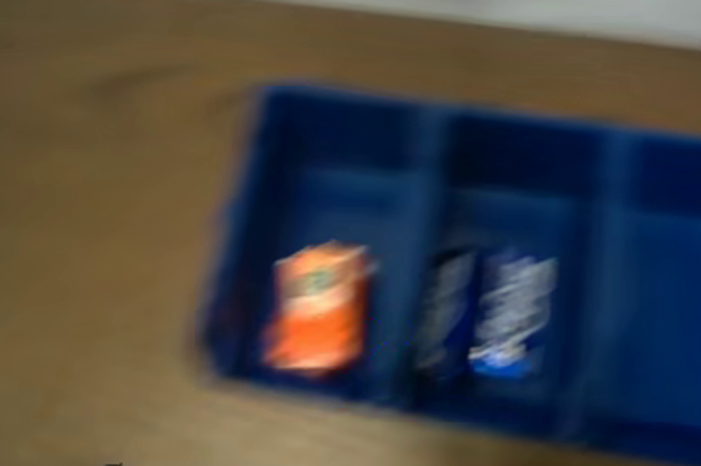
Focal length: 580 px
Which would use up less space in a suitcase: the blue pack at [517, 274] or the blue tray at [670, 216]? The blue pack
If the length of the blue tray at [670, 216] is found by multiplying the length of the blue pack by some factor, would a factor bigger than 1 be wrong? No
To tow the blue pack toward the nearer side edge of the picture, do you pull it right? Yes
